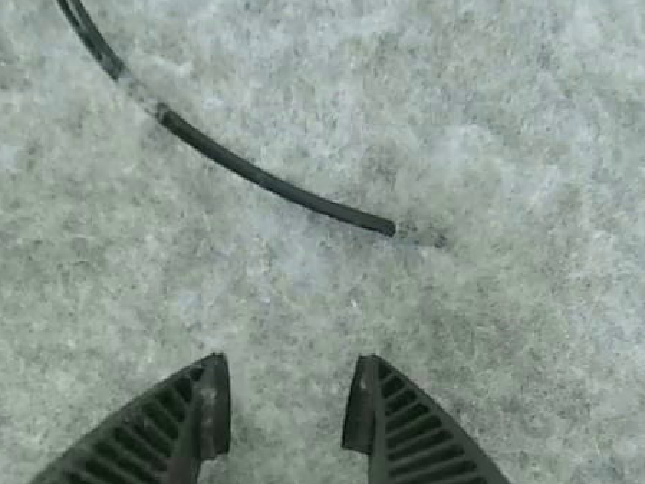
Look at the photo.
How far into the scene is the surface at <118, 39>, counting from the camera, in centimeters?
12.5
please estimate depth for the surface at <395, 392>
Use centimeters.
11.7
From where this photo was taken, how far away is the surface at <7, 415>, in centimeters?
11.2
